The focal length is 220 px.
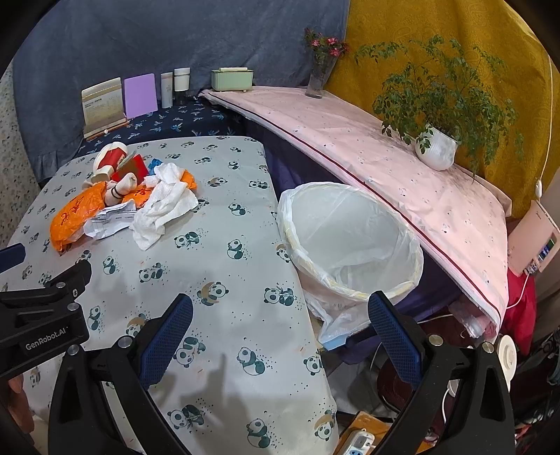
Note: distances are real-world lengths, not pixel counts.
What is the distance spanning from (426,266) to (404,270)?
260 millimetres

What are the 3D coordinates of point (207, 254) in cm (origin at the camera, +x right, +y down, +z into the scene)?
(-9.9, 2.6, 27.7)

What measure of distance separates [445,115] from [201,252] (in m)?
0.841

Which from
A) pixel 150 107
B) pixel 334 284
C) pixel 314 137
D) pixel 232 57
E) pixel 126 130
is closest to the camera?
pixel 334 284

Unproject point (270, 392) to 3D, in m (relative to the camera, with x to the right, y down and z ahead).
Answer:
(-0.011, 0.155, 0.173)

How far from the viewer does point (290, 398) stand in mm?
171

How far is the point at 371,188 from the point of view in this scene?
0.415 m

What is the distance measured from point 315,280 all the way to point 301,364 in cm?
10.5

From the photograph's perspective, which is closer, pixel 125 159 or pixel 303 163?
pixel 125 159

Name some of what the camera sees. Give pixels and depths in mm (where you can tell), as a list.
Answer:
- power strip (360, 441)
- bin (350, 238): 481 mm

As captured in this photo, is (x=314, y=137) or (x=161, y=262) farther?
(x=314, y=137)

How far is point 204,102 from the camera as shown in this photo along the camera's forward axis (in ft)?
3.015

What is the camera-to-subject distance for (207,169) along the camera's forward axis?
1.359ft

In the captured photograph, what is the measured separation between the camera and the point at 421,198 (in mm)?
417

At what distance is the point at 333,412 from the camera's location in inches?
6.59

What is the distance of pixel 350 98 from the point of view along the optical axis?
3.392 ft

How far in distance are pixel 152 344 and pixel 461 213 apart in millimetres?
639

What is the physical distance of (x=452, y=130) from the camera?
518 mm
